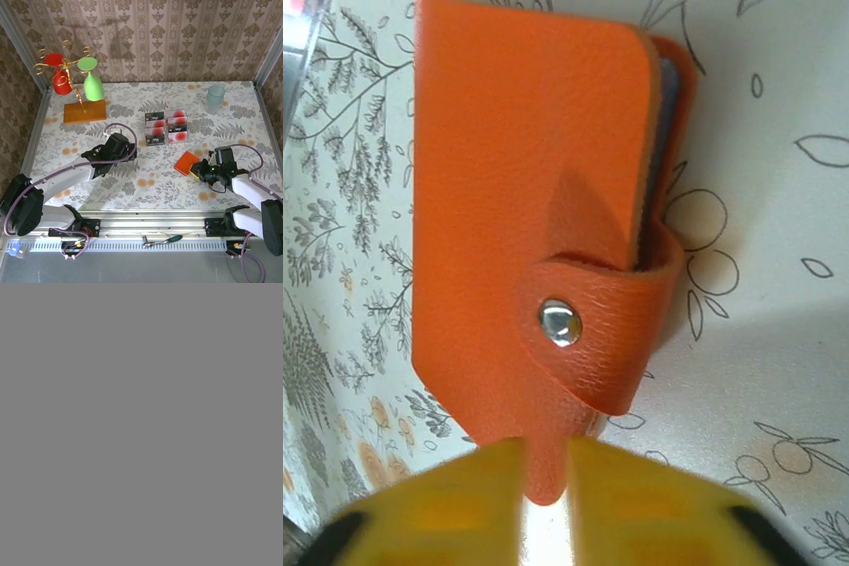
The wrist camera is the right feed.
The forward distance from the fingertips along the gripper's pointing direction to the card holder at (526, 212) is 0.7 inches.
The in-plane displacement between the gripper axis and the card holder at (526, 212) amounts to 0.1 inches to the left and 1.8 inches up.
